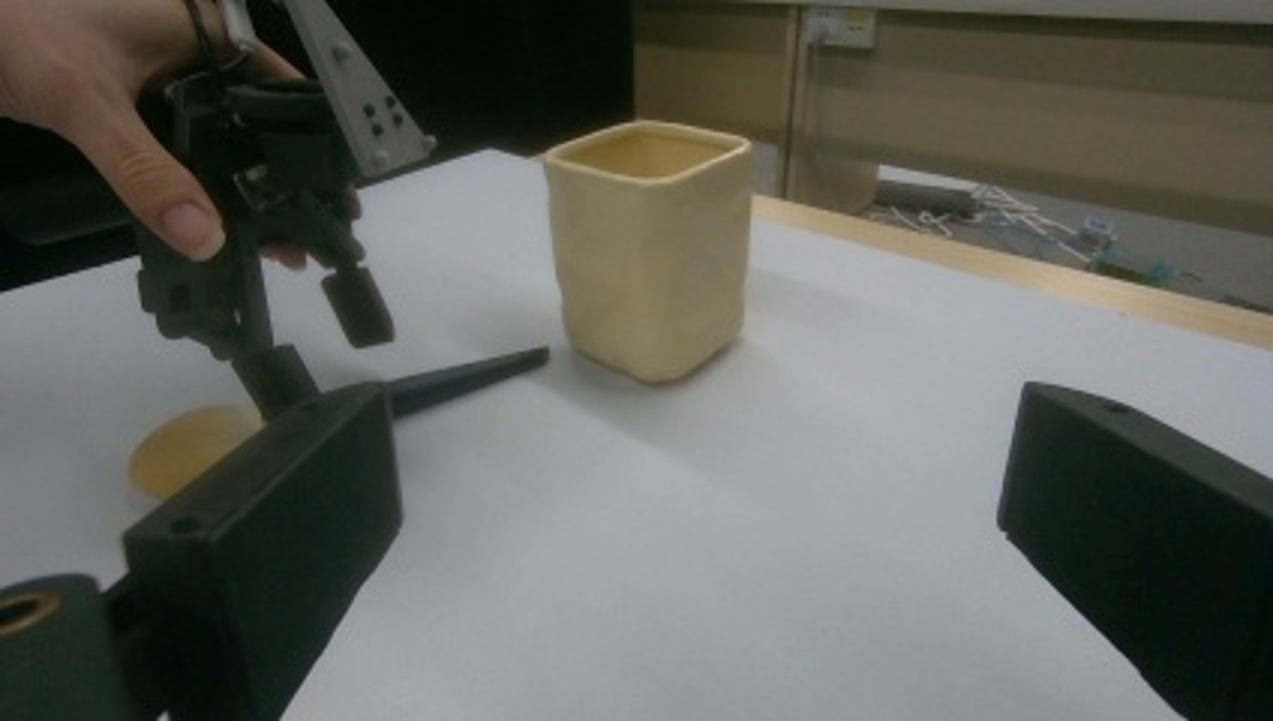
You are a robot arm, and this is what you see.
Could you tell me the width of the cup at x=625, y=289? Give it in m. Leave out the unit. 0.096
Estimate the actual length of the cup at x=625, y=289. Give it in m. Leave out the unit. 0.139
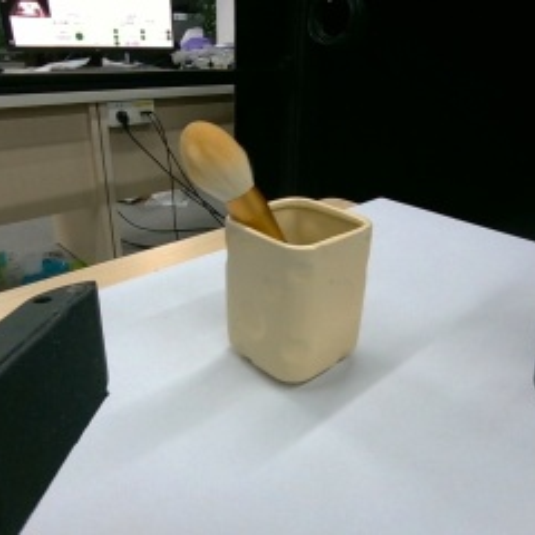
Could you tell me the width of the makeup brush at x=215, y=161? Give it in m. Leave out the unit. 0.028
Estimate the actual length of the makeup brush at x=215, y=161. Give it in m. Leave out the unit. 0.087
